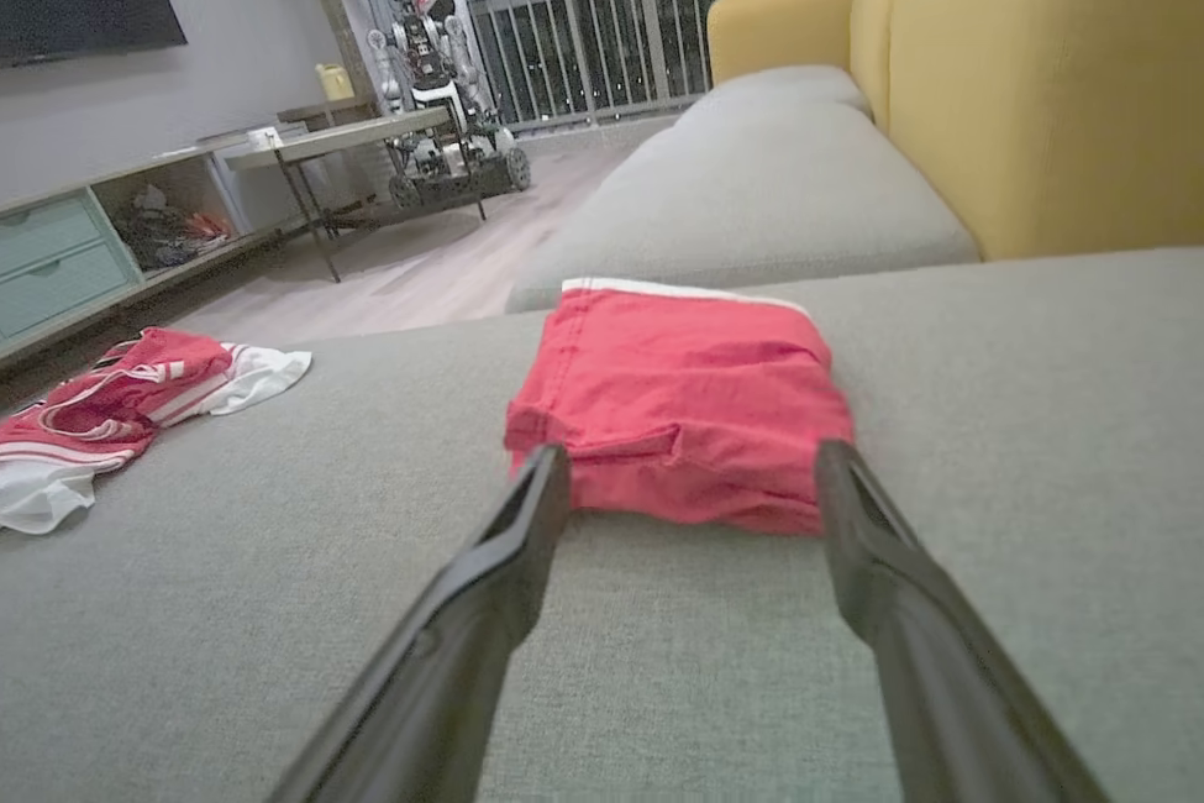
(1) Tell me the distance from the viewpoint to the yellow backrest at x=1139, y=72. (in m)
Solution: about 0.501 m
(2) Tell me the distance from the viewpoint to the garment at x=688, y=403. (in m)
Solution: about 0.259 m
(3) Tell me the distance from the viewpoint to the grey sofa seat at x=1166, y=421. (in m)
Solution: about 0.268 m
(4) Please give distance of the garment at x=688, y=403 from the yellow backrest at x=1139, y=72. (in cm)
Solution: about 53.6 cm
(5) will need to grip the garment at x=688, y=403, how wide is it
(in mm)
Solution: about 149 mm
